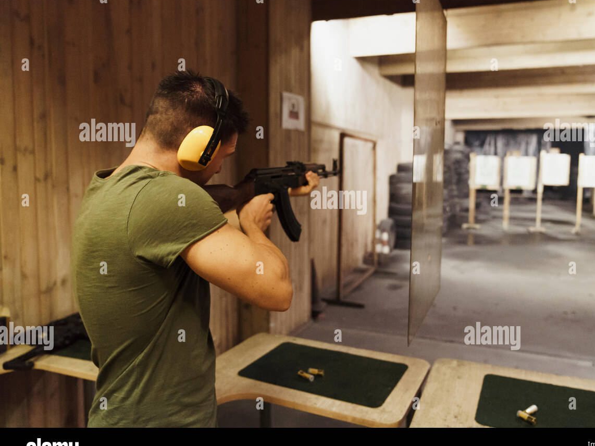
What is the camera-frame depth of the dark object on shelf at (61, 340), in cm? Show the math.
Opposite edges: (3, 364), (83, 324)
True span across the view ≈ 37.1 cm
Span in pixels = √((83 − 3)² + (364 − 324)²) = 89 px
Focal length ≈ 470 px
Depth = focal length × true span ÷ span in pixels = 470 × 37.1 ÷ 89 = 195.9 cm
